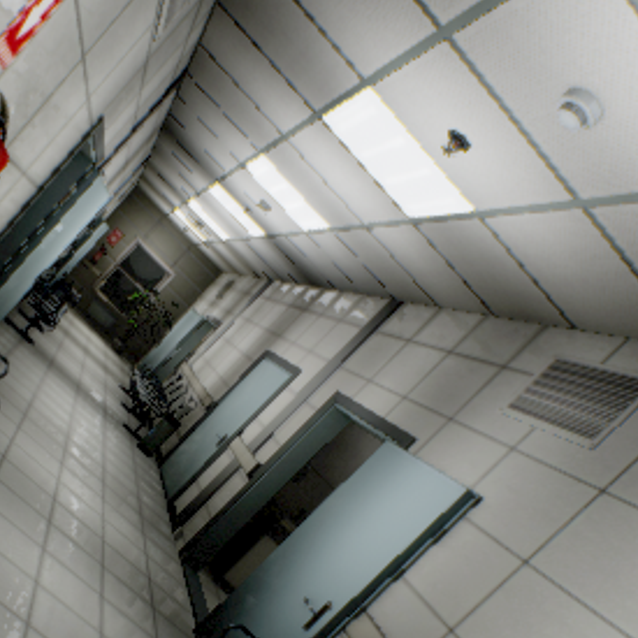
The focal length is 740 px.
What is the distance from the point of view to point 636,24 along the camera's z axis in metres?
2.82

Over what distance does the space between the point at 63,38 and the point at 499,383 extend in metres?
3.63

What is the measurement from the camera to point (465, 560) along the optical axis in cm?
401

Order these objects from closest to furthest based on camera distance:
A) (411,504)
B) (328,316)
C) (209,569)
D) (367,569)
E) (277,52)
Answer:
(367,569), (411,504), (277,52), (209,569), (328,316)

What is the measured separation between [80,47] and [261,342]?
815 cm

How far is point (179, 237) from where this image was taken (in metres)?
19.1

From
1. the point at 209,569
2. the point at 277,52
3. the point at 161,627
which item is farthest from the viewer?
the point at 209,569

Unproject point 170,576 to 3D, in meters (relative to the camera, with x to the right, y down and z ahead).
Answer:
(-1.27, 2.21, 6.02)

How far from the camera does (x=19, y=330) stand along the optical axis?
9.76 meters

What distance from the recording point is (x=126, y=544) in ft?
18.9

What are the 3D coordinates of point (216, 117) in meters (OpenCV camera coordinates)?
(-1.06, -1.89, 7.65)

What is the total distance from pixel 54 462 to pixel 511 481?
12.3ft

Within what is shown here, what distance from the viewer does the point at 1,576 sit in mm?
3521

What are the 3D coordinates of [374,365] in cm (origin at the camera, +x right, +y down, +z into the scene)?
(46, 47, 709)

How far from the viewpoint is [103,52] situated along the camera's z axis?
10.9 ft

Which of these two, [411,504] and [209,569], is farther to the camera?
[209,569]

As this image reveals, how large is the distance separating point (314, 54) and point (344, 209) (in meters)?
2.14

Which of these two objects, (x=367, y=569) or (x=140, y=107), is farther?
(x=140, y=107)

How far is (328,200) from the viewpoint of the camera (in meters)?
7.01

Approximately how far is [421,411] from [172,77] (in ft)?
11.6

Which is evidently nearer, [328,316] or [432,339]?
[432,339]

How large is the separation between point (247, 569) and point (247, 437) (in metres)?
1.56

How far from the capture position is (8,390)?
6788 millimetres
